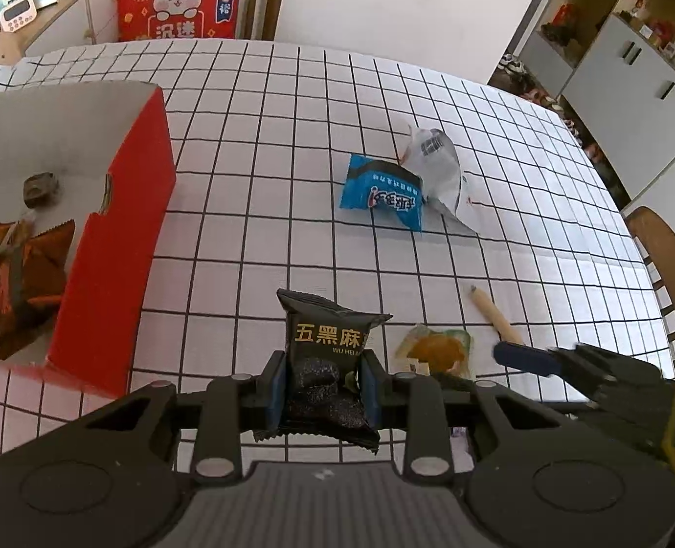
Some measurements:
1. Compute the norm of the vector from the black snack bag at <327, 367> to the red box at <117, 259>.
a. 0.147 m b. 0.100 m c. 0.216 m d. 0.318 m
a.
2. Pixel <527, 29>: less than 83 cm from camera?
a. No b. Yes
a.
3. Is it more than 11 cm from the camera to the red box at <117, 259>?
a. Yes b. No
a.
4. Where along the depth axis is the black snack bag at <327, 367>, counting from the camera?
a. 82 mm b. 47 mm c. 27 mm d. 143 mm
d.
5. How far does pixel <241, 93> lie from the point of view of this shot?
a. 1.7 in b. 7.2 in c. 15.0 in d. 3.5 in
c.
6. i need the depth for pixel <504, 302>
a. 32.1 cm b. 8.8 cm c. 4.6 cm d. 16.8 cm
a.
